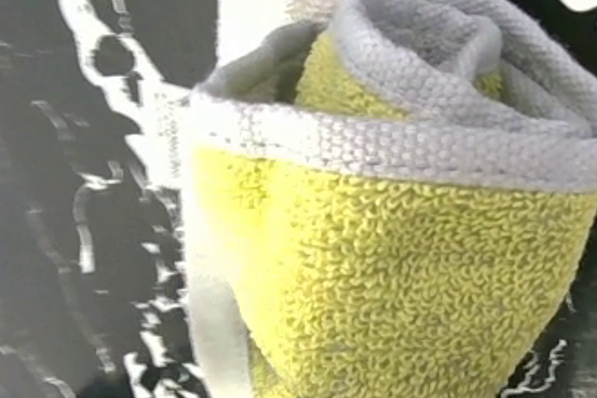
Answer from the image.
The gap from the gripper tips to the towel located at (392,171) is around 7 cm.
